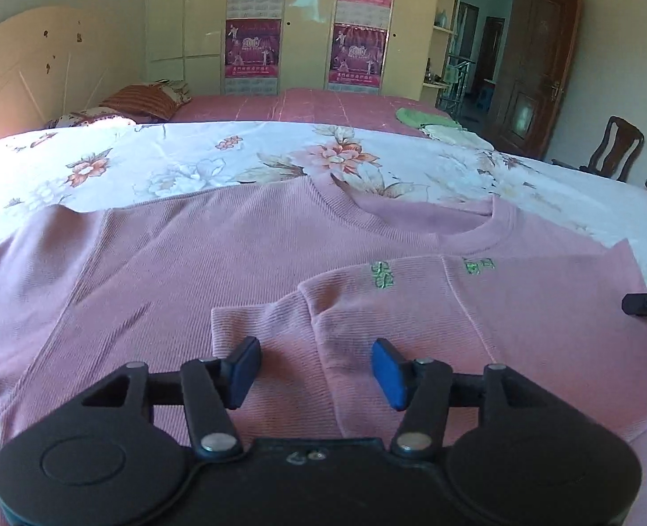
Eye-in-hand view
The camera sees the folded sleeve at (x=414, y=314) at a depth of 184 mm.
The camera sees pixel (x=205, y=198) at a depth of 256 mm.
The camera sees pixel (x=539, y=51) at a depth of 2059 mm.
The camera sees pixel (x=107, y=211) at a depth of 224 mm.
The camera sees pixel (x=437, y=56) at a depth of 2329 mm.
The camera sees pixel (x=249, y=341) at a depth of 140 mm.
